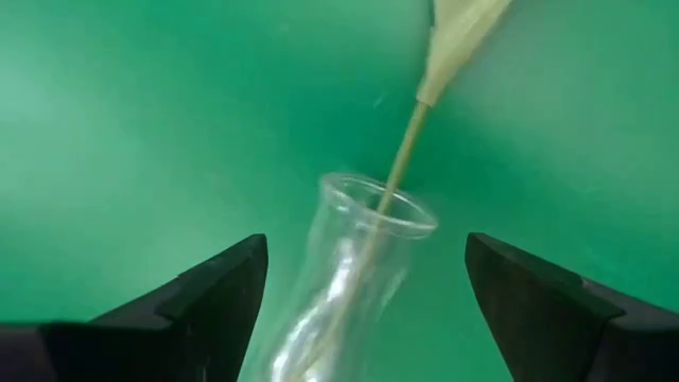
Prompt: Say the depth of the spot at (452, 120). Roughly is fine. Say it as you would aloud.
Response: Fifteen centimetres

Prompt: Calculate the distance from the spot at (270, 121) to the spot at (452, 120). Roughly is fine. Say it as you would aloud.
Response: Eight centimetres

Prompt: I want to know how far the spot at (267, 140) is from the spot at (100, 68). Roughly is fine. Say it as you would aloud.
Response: Nine centimetres

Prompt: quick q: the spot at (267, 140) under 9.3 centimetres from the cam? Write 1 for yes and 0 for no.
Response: 0

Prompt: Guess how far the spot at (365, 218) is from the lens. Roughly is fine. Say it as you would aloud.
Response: Sixteen centimetres

